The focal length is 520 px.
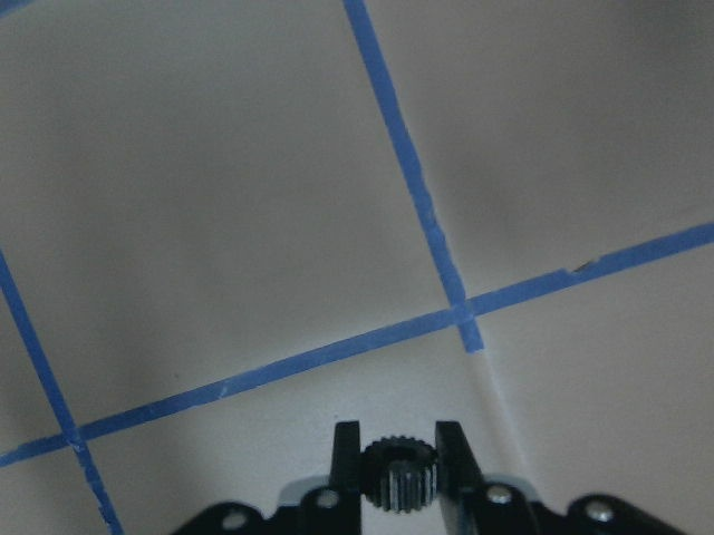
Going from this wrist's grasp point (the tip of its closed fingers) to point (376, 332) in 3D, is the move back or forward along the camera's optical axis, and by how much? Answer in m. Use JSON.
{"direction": "forward", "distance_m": 0.115}

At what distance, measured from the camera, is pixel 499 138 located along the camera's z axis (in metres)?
0.254

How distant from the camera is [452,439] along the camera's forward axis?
0.472 feet

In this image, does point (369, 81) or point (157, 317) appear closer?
point (369, 81)

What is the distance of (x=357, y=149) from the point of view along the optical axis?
0.867ft

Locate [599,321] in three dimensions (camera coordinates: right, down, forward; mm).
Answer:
(120, 27, 258)

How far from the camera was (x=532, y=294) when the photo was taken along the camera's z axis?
0.858 ft

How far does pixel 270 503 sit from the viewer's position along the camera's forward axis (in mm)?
298

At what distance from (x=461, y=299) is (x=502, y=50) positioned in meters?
0.123

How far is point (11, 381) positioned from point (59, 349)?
0.134ft

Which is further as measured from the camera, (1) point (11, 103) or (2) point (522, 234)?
(1) point (11, 103)

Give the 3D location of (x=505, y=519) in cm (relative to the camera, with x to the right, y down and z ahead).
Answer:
(2.9, 5.1, 10.4)

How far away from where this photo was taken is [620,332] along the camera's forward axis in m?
0.258

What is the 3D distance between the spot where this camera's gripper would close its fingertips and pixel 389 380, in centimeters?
11.8

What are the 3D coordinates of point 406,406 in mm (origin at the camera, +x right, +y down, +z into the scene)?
(25, 75, 278)

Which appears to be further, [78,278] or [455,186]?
[78,278]

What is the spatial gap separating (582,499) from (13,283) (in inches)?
12.56

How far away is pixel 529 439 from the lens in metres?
0.271

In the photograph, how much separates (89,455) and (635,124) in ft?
1.149

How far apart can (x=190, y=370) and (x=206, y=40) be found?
0.586ft

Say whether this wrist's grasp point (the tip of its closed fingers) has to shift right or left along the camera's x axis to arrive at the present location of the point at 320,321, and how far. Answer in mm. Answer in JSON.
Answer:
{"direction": "left", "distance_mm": 33}

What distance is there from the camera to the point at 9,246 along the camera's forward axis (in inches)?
11.83

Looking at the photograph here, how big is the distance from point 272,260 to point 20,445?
20.2 centimetres

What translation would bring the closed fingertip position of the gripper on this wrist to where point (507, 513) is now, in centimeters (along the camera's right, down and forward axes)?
(1.9, -0.7, -5.4)

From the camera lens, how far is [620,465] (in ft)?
0.873
